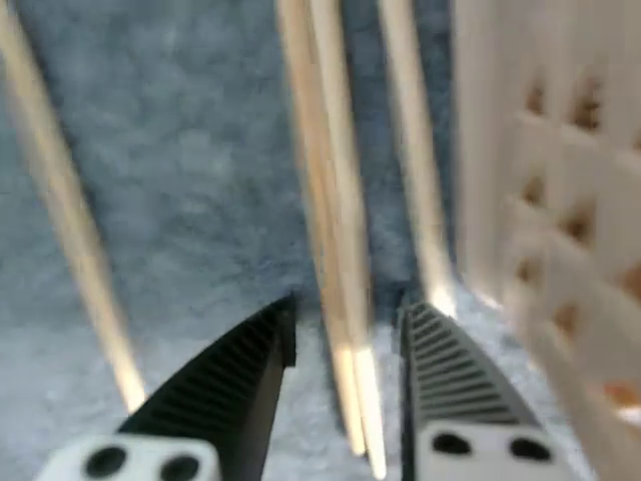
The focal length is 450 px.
How far is the spot at x=372, y=425 from the spot at x=72, y=230 (centimeters)? Leave out the unit. 9.9
How far is the spot at x=135, y=278 from the spot at x=253, y=339 (centimeters)? Leave out the unit. 3.8
How far is the spot at x=332, y=307 from the spot at x=92, y=427 (centimeters)? Leave out the unit. 8.5
How much distance separates the camera from the spot at x=72, y=230 (centimeters)? Leave out the unit. 11.6
What's the distance to the spot at x=372, y=425 from the camera position (centimeters)? Leave out the unit. 13.4
What's the distance to the spot at x=92, y=427 from the camera position (centimeters)? Leave out the unit. 13.9
What is the depth value of the spot at x=135, y=278 (centimeters)? Leave out the unit. 12.2
How far does the camera sit from the spot at x=332, y=307 (centimeters)? Leave out the unit. 12.2
